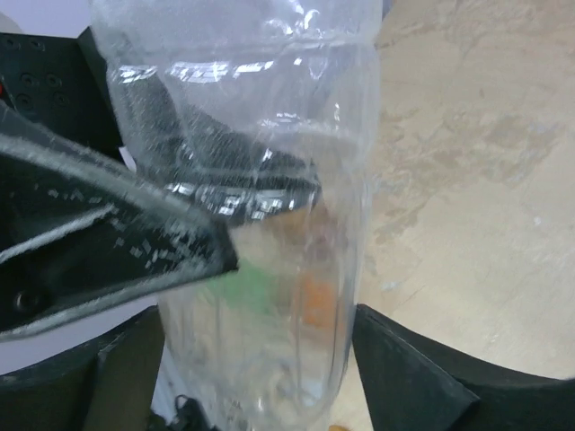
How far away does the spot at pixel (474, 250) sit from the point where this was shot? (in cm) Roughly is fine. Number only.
41

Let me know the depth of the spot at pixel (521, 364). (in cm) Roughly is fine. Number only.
33

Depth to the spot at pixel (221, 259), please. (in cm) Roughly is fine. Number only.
9

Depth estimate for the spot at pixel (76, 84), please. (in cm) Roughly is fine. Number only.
16

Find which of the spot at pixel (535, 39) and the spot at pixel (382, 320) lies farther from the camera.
spot at pixel (535, 39)

